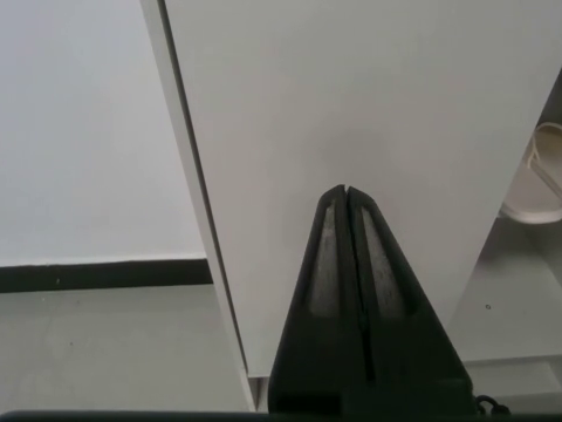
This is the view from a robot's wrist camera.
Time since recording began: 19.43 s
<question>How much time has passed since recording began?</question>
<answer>19.43 s have passed since recording began.</answer>
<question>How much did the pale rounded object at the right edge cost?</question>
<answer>Can't tell from the photo.</answer>
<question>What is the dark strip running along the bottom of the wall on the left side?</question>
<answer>It is a dark skirting board.</answer>
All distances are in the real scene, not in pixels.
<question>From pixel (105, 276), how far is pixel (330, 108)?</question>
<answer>About 74.5 centimeters, straight-line.</answer>
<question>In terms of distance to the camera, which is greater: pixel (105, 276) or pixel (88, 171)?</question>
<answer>Pixel (105, 276) lies farther out.</answer>
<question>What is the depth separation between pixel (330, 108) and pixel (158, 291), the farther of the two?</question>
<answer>The gap is 59.0 centimeters.</answer>
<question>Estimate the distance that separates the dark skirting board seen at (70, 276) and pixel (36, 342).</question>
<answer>~14.1 centimeters</answer>
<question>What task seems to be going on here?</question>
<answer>The gripper seems to be facing a white panel, perhaps to open or close it, though the exact task isn't clear.</answer>
